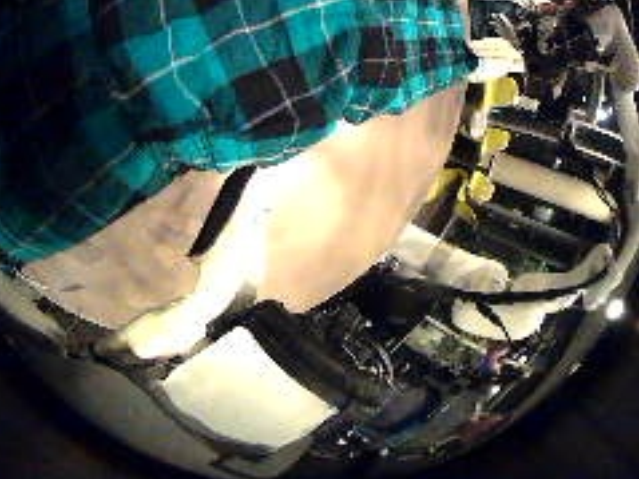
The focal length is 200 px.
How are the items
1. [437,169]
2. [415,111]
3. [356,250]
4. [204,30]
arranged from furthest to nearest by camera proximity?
[437,169], [356,250], [415,111], [204,30]

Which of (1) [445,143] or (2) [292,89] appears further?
(1) [445,143]

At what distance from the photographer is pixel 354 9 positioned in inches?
2.33

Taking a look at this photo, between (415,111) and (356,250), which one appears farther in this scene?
(356,250)

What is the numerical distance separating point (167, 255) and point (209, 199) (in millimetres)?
62

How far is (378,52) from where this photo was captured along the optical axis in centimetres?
8.2

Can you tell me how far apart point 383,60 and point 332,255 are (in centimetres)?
24.0

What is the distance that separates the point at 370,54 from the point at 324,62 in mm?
32

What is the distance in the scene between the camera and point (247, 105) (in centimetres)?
7.1

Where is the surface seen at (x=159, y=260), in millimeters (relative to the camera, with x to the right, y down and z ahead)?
(-122, 32, 145)

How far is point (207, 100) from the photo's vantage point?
65 mm

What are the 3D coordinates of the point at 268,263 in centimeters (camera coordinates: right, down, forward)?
(-5.0, 2.7, 22.0)

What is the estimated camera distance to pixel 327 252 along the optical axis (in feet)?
0.91

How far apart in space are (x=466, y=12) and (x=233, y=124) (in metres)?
0.57

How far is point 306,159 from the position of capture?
0.530 ft

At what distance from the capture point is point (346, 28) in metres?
0.07

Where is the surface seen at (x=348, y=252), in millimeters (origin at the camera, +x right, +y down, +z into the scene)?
(42, 20, 316)

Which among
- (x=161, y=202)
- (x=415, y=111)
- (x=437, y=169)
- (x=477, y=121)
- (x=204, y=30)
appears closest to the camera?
(x=204, y=30)

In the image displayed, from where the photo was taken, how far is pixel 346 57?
0.256ft

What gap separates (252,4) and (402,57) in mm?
166

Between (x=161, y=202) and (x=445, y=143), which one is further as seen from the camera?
(x=445, y=143)

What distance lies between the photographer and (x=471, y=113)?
254.0cm
